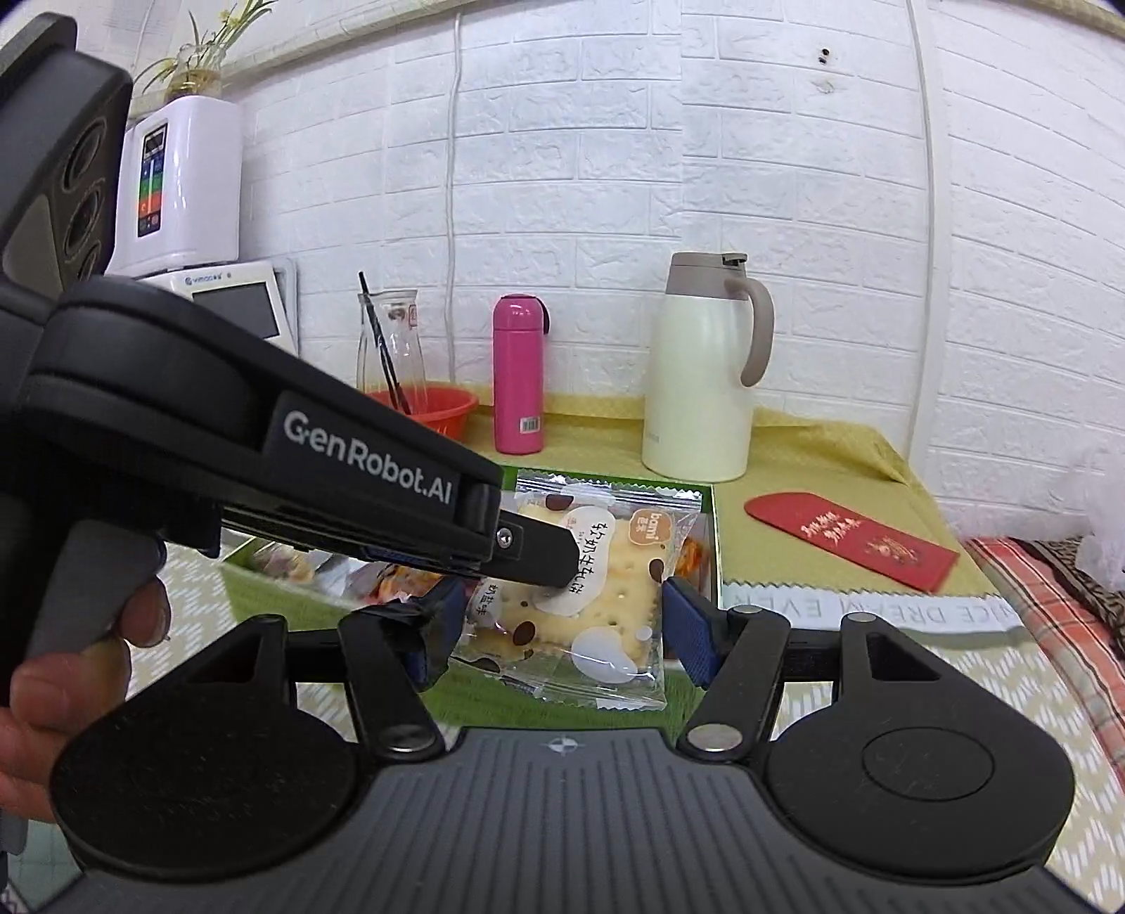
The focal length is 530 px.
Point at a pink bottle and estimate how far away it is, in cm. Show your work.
Pixel: (521, 322)
Edge pixels: (521, 294), (521, 454)
Apparent span = 454 - 294 = 160 px
True span ≈ 20.2 cm
Depth = focal length * true span / apparent span = 530 * 20.2 / 160 = 66.9 cm
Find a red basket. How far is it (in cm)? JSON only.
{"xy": [455, 417], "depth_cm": 63.0}
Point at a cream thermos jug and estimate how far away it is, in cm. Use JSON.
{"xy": [712, 331], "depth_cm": 54.2}
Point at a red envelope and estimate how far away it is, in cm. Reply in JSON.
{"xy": [834, 528], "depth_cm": 46.4}
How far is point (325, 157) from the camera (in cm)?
68.9
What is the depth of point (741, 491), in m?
0.562
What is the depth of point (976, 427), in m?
0.586
